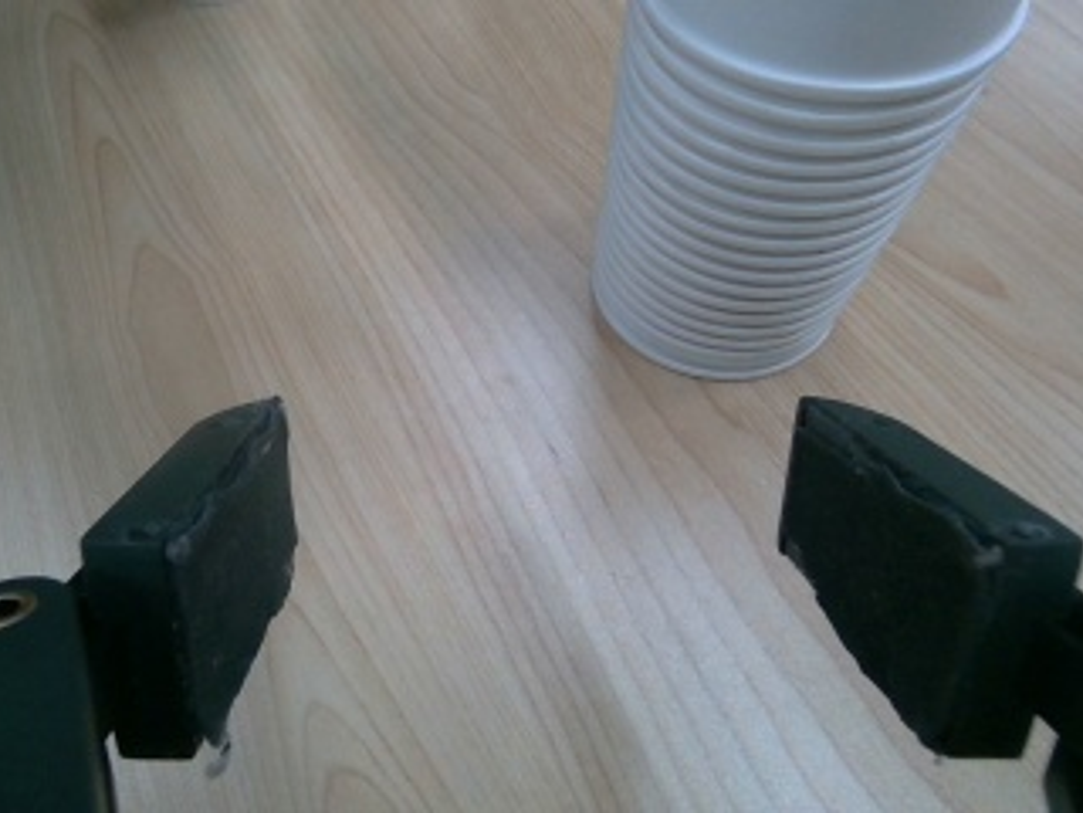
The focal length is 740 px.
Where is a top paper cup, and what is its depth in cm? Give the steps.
Pixel: (807, 49)
Edges: (678, 50), (1003, 50)
Apparent size = 1003 − 678 = 325 px
True size ≈ 5.5 cm
Distance from the camera = focal length × true size ÷ apparent size = 740 × 5.5 ÷ 325 = 12.5 cm
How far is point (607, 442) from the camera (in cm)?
19.8
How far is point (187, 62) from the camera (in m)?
0.287
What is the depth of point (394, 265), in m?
0.232
